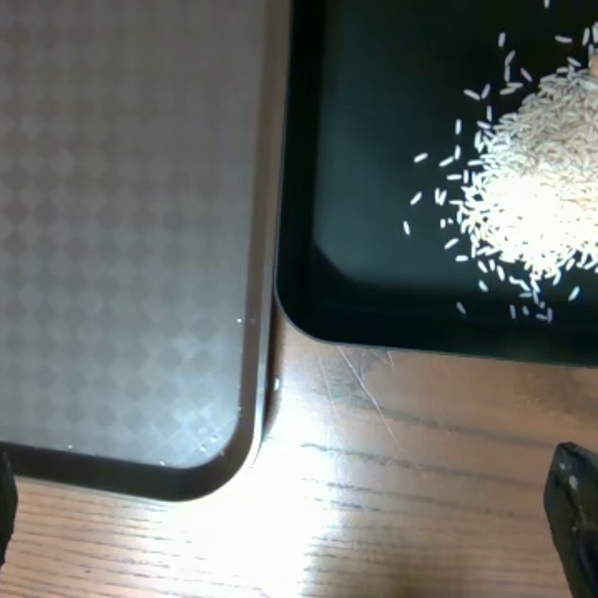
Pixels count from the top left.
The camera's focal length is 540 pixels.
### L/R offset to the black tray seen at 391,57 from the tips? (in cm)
Probably 5.3 centimetres right.

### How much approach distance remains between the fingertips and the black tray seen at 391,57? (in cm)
About 19.2 centimetres, forward only.

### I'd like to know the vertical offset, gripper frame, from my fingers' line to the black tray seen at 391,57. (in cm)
Move 6.9 centimetres up.

